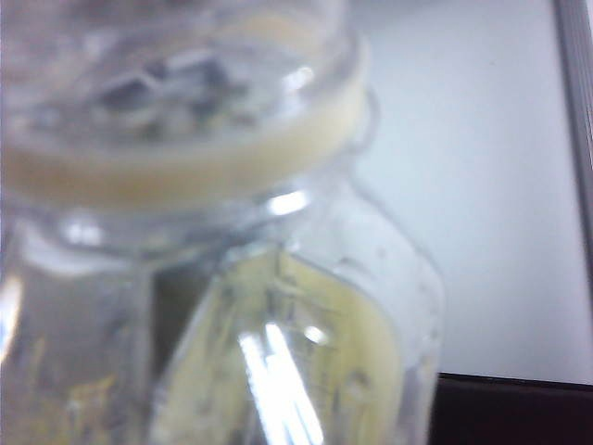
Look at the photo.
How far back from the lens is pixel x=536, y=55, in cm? 37.9 cm.
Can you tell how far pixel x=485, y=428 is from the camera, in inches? 7.3 in.
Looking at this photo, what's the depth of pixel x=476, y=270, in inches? 12.9 in.
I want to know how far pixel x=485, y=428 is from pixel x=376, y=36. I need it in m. 0.343 m.
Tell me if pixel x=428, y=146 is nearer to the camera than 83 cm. Yes.
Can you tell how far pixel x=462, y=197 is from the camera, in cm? 34.8 cm.
